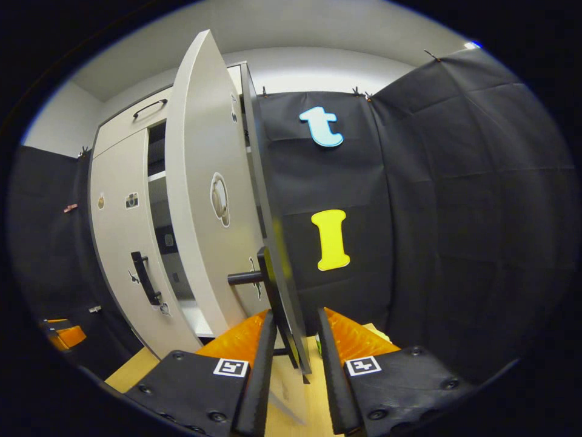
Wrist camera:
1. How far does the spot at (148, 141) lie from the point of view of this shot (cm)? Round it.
26 centimetres
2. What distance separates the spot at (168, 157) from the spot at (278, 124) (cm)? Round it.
83 centimetres
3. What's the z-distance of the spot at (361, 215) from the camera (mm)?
858 millimetres
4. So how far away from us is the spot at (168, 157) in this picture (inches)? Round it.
4 inches
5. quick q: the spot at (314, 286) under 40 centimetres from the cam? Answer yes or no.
no
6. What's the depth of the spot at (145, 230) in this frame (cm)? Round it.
24 centimetres
